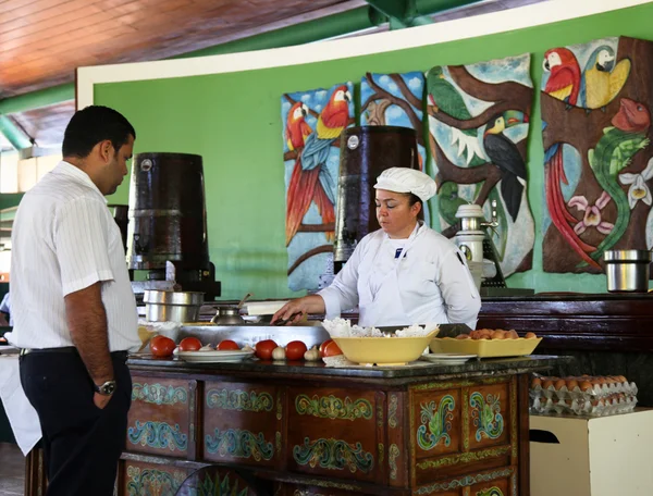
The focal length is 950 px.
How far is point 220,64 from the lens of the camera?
8.34 m

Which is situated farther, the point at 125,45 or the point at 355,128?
the point at 125,45

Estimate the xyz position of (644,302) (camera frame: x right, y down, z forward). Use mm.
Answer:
(1550, 268, 4621)

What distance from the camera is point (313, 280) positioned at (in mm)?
7699

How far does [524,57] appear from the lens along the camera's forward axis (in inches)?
261

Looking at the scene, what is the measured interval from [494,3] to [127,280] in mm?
5805

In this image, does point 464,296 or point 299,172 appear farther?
point 299,172

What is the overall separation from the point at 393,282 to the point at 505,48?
330cm

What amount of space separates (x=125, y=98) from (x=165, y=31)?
31.9 inches

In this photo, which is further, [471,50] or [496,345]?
[471,50]

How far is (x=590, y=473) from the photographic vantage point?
12.4ft

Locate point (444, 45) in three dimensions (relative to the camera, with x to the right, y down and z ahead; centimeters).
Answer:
(88, -152, 711)

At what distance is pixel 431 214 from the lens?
7.04m

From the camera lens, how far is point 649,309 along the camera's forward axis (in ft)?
15.1

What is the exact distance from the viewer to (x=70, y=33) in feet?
30.7

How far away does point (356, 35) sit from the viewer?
8.84 m

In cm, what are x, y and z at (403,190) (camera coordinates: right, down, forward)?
(32, -24, 401)

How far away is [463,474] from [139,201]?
14.2 feet

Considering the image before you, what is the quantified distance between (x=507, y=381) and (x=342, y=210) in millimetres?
2906

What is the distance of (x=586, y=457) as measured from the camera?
3.79 m

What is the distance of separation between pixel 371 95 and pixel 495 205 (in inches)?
56.2

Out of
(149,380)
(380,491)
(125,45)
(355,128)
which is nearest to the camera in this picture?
(380,491)

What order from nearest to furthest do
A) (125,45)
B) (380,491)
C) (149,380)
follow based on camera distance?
(380,491)
(149,380)
(125,45)
